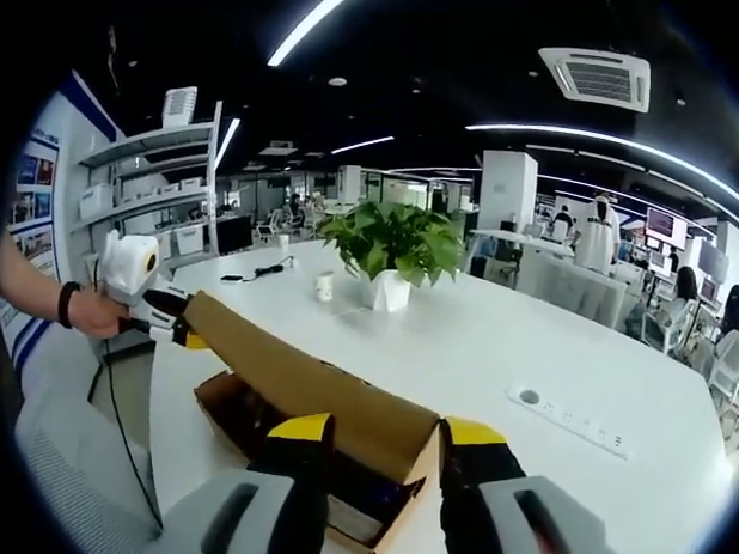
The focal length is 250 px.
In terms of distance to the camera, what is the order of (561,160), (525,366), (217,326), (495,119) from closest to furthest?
(217,326) < (525,366) < (495,119) < (561,160)

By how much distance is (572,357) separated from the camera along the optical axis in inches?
17.91

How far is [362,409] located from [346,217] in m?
0.60

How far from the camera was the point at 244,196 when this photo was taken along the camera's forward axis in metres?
5.80

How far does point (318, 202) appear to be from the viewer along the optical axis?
602.3 centimetres

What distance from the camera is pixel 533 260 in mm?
2529

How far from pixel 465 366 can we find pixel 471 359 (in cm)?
3.2

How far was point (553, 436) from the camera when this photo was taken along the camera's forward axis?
10.15 inches

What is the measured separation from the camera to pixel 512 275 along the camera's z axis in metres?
3.75

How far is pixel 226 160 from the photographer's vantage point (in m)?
5.34

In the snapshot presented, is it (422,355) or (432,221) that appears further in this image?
(432,221)

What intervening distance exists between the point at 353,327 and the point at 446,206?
5.96 metres

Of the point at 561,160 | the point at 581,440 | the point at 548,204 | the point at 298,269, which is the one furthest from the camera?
the point at 548,204

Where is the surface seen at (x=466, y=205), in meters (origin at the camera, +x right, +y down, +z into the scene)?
(2.399, -1.841, 5.814)

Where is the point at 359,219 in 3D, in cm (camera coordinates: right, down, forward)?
(-2.3, -12.9, 55.5)

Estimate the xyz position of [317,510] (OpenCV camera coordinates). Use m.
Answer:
(-0.019, 0.075, 0.055)

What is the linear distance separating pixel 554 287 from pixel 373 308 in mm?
798

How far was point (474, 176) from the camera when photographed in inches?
217.09

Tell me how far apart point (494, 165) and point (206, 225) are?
5449 millimetres

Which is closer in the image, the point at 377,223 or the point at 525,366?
the point at 525,366

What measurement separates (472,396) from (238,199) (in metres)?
6.83

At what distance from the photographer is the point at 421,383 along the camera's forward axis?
1.363 ft

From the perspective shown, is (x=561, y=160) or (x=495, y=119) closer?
(x=495, y=119)
